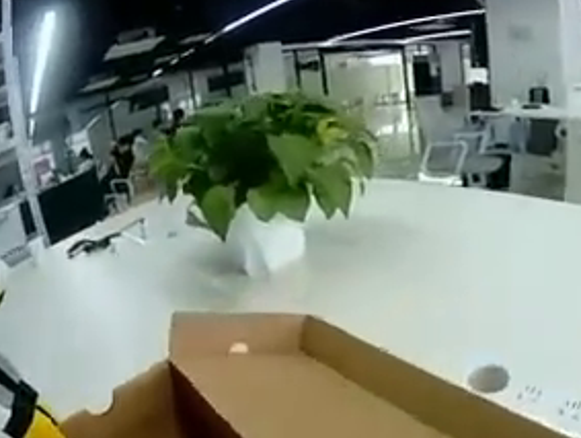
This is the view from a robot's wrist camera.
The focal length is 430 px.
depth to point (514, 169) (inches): 157
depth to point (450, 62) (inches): 217
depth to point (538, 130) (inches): 151
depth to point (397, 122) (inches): 227
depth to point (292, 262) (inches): 30
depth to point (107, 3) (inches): 176
